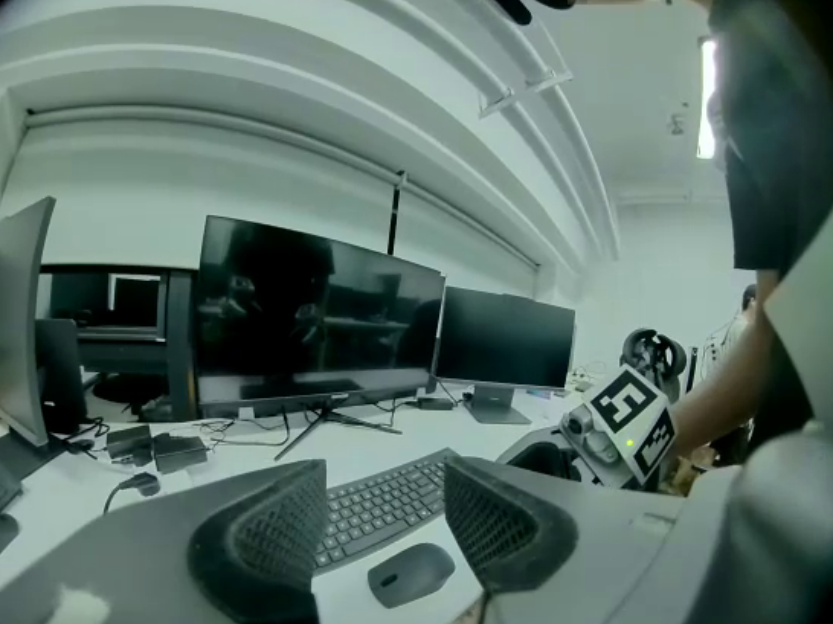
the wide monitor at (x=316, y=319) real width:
37.0 cm
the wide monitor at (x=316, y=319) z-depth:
48.3 cm
